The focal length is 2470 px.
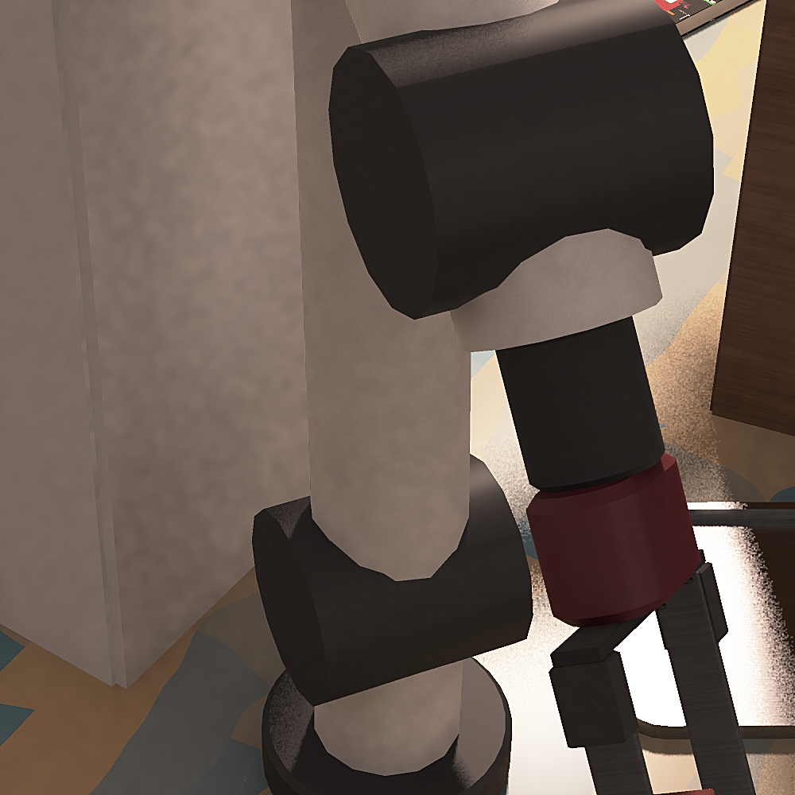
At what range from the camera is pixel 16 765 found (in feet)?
4.57

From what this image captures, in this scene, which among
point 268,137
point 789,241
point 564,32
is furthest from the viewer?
point 789,241

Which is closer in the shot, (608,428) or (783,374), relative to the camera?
(608,428)

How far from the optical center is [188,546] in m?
1.43

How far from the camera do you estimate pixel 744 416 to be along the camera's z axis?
161.2cm

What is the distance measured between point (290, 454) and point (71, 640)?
0.17 m

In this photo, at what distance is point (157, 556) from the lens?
4.600ft

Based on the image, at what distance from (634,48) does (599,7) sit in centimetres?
2.6

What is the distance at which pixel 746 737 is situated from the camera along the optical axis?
141.5cm

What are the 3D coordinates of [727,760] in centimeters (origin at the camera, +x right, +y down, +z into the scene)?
(13.9, 15.3, 104.2)

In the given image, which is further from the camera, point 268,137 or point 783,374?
point 783,374

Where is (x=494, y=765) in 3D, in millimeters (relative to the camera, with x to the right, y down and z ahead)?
(53, 202, 1354)

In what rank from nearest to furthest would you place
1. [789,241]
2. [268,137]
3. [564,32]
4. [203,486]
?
[564,32] → [268,137] → [203,486] → [789,241]

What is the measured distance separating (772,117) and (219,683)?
1.525ft

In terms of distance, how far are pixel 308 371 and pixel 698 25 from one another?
86.1 cm

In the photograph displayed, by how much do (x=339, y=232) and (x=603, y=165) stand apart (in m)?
0.23

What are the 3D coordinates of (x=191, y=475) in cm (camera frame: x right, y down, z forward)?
(-11.7, 4.4, 139.7)

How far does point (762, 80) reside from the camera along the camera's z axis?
144.4 centimetres

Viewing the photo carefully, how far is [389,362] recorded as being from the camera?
116.1 centimetres

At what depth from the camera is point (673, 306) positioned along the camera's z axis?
1.70 metres

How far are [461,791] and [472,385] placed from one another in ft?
1.23

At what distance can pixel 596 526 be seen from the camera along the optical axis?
0.94 m

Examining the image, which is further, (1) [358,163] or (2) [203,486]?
(2) [203,486]
